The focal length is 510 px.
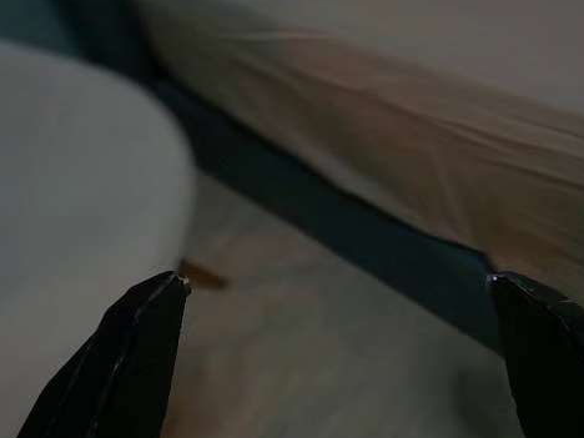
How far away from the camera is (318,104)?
52.6cm

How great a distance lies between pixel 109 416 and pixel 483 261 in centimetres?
54.7

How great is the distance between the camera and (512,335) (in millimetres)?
98

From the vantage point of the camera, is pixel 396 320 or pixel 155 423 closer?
pixel 155 423

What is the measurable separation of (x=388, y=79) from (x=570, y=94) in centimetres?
14.9

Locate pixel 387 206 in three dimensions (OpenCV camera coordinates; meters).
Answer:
(0.110, -0.014, 0.586)

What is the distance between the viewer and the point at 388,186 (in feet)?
1.812

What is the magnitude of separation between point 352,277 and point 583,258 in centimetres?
41.9

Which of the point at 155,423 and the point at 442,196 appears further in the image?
the point at 442,196

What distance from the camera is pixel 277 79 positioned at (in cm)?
54.2

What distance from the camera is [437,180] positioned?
49.9 centimetres

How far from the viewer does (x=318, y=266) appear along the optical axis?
84.4cm

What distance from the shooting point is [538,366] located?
86 millimetres

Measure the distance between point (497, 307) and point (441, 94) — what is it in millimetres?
365

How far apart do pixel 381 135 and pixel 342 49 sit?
9.0 centimetres

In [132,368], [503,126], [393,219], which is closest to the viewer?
[132,368]

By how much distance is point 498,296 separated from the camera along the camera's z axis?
10.5 cm

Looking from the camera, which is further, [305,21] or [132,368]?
[305,21]

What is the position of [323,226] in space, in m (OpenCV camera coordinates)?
(0.048, 0.012, 0.771)

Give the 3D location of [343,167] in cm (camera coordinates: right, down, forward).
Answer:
(5.9, -5.8, 57.8)

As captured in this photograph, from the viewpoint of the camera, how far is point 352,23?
1.520 ft

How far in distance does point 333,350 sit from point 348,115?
42.7 cm

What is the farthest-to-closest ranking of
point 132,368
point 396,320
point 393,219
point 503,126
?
point 396,320
point 393,219
point 503,126
point 132,368
